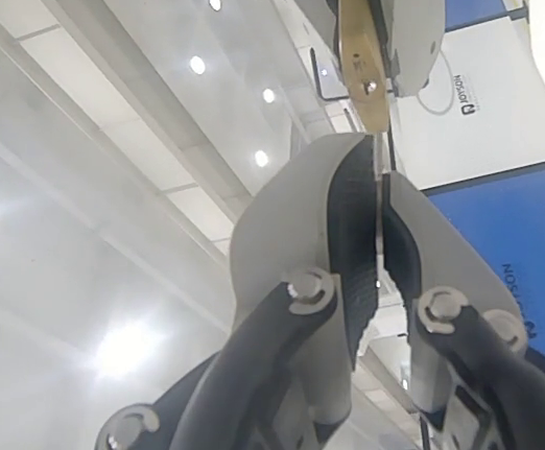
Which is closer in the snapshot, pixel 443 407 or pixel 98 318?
pixel 443 407

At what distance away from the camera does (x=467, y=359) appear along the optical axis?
3.10 inches

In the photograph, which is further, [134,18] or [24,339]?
[134,18]

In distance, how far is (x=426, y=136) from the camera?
290.9 centimetres

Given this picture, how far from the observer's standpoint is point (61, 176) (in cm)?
375.4

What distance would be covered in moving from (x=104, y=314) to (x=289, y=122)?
3312mm

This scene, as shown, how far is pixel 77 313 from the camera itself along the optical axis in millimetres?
3735

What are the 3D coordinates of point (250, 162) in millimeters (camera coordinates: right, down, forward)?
(-237, -677, 5547)

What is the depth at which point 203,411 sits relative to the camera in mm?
78

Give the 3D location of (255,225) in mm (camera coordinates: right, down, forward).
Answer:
(-4, 0, 111)

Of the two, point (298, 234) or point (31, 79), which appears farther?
point (31, 79)

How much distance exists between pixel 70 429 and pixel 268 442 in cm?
392.6

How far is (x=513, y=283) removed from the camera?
2.199 m

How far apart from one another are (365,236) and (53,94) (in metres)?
4.034

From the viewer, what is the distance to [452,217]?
8.305 ft

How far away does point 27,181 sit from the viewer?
355.4 cm

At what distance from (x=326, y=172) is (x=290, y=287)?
33 mm
